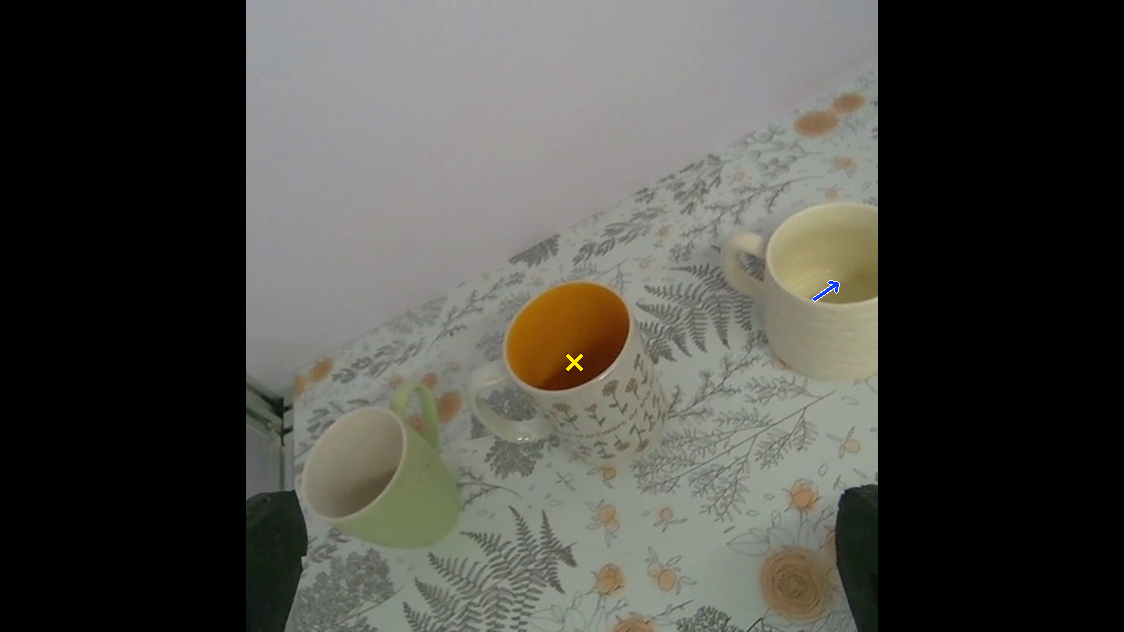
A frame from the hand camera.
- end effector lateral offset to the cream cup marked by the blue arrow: Right: 21 cm.
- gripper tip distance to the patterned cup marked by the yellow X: 33 cm.
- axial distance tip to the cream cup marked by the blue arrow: 34 cm.
